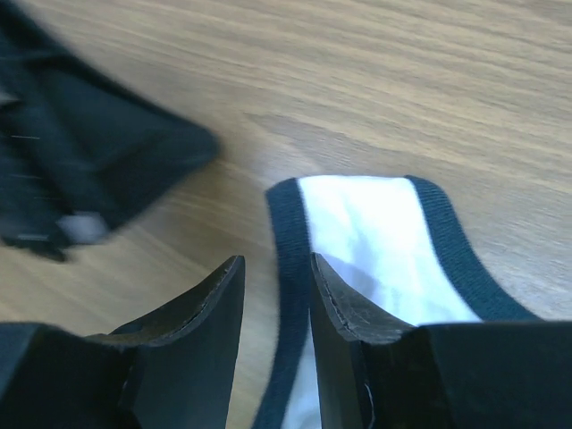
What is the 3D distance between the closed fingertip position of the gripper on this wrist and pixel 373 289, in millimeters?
45

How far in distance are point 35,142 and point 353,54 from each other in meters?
0.15

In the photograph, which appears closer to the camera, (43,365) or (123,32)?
(43,365)

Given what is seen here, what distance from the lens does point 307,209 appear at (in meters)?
0.16

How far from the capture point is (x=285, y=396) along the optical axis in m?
0.17

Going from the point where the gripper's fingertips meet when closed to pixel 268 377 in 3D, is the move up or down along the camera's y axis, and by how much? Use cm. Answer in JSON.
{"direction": "down", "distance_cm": 6.3}

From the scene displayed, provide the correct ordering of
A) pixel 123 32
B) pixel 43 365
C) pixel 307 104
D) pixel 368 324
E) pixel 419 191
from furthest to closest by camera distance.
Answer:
pixel 123 32
pixel 307 104
pixel 419 191
pixel 368 324
pixel 43 365

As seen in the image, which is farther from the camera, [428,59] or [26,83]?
[428,59]

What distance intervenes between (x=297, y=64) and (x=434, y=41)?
2.71 inches

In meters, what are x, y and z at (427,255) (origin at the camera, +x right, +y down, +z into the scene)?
(0.060, 0.016, 0.152)

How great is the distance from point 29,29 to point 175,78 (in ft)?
0.35

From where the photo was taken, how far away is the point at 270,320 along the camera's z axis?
0.18 m

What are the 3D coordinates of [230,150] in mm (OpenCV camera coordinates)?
(-31, -36, 194)

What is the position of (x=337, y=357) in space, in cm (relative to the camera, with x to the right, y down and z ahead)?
(0.9, 2.5, 6.2)

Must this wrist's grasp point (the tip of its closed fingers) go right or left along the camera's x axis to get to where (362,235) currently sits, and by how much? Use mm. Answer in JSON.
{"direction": "right", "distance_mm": 38}

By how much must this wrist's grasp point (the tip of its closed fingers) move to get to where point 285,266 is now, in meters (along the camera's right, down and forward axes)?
(0.004, 0.004, 0.014)

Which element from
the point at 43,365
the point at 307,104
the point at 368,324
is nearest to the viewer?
the point at 43,365

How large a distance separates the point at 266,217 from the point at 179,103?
0.09 meters

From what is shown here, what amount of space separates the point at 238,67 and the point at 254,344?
0.493ft

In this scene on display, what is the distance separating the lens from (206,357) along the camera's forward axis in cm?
8.0

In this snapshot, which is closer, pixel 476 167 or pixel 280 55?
pixel 476 167

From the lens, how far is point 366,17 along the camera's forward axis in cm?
17.9

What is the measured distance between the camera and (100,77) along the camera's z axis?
12.4 cm

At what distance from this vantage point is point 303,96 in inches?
7.29

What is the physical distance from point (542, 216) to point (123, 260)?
21.6cm

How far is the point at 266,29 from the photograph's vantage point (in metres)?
0.19

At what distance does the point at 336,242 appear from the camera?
0.16m
